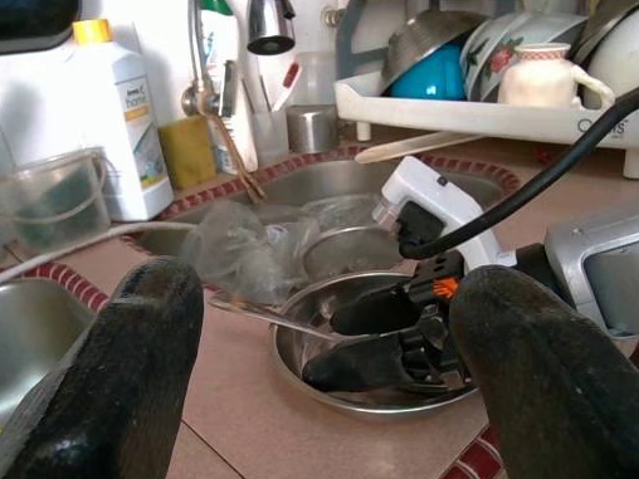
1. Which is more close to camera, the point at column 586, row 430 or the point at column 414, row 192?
The point at column 586, row 430.
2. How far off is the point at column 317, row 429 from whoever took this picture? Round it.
11 inches.
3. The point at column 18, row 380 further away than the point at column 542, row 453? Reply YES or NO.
YES.
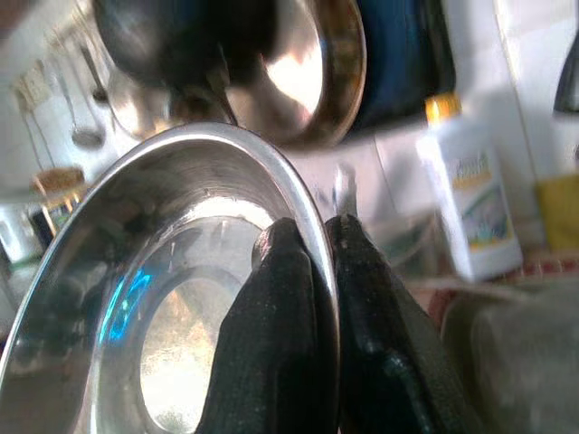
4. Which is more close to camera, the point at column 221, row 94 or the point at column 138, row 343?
The point at column 138, row 343.
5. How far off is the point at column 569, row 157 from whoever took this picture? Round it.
17 inches.
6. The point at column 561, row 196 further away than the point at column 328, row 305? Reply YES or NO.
YES.
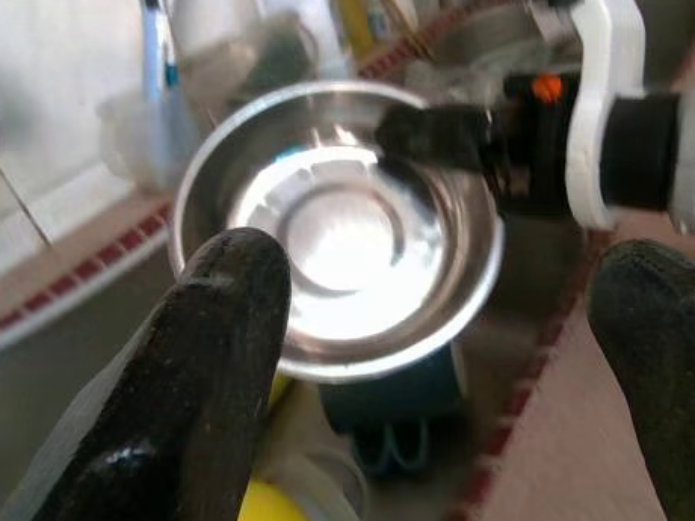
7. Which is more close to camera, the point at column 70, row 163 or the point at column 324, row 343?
The point at column 324, row 343.
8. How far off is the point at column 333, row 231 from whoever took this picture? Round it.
12 inches.
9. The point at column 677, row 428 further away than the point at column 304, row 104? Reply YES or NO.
NO.
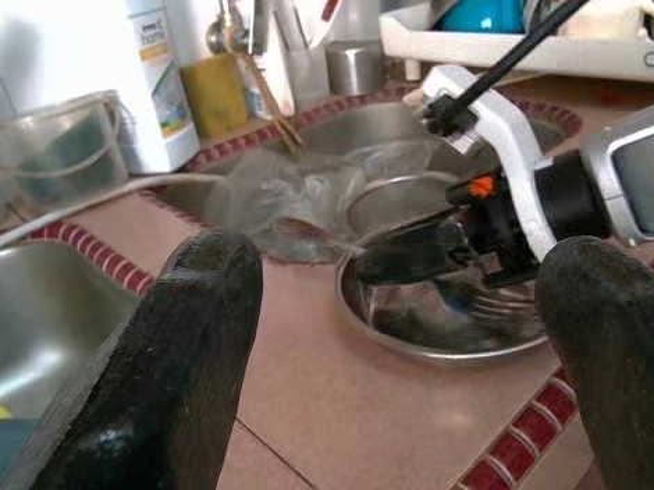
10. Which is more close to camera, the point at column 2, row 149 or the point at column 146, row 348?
The point at column 146, row 348.
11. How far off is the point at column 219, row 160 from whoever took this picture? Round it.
25 inches.
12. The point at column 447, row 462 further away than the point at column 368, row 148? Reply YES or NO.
NO.
